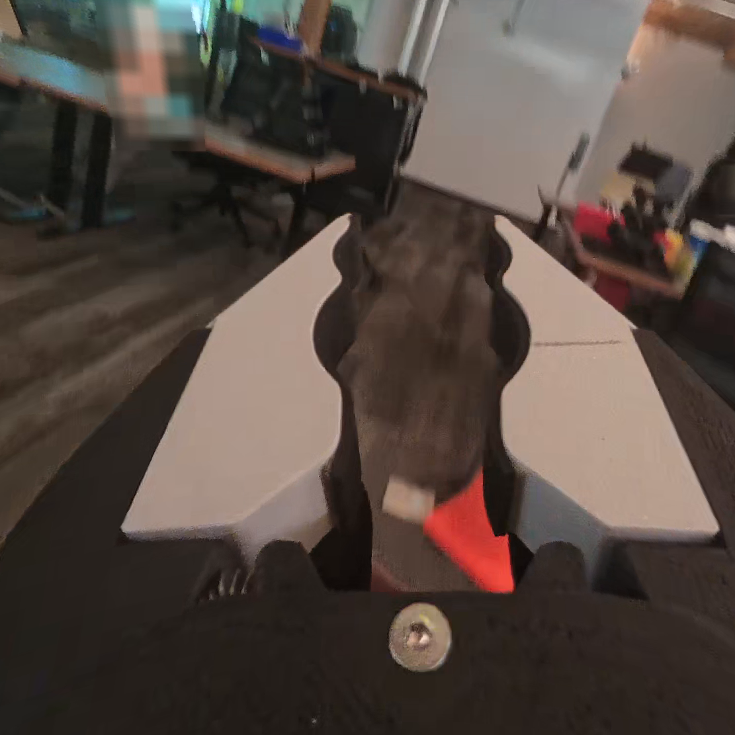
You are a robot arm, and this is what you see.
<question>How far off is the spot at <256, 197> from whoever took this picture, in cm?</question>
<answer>382.2</answer>
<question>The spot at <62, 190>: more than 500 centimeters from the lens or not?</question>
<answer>No.</answer>
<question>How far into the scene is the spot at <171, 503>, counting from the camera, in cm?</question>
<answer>7.4</answer>
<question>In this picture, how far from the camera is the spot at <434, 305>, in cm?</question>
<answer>314.0</answer>
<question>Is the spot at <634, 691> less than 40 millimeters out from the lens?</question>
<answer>No.</answer>
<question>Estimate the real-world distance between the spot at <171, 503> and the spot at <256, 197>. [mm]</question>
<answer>4038</answer>
